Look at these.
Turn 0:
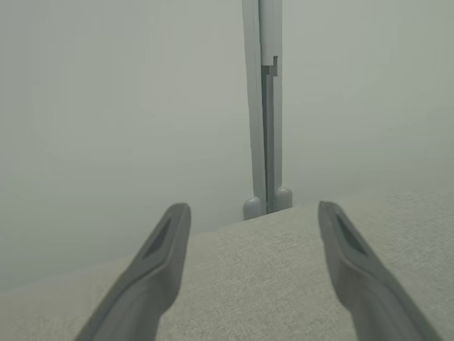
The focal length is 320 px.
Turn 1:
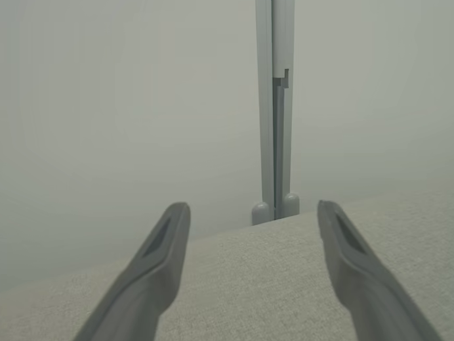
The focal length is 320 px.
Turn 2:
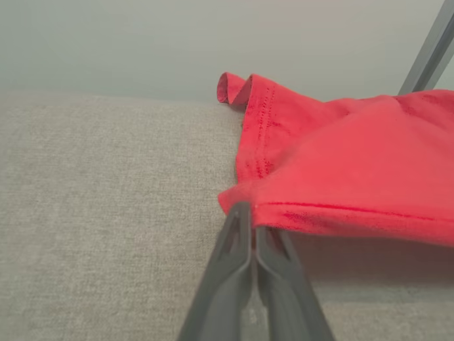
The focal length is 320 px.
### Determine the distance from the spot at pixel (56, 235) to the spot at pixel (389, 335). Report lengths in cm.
About 14.7 centimeters.

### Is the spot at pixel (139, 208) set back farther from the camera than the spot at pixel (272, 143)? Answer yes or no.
No.

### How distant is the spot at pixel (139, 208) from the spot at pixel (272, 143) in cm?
About 9.4 centimeters.

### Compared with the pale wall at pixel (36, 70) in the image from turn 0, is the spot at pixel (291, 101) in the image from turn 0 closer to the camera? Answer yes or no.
No.

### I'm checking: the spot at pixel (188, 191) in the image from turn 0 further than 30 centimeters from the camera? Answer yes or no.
Yes.

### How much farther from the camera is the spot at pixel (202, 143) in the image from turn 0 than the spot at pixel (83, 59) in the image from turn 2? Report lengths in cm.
8.4 centimeters.

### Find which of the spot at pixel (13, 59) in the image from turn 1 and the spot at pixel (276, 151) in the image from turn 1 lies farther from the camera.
The spot at pixel (276, 151) in the image from turn 1.

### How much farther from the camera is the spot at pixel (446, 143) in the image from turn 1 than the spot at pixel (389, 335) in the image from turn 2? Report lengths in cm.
66.7 centimeters.

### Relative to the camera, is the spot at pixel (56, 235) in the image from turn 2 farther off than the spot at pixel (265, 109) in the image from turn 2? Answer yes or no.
No.

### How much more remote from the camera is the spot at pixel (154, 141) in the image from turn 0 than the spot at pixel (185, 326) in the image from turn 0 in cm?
About 33.2 centimeters.

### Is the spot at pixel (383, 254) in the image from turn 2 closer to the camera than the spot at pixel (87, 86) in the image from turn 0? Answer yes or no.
Yes.

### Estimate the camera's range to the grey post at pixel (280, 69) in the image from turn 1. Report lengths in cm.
About 60.2 centimeters.

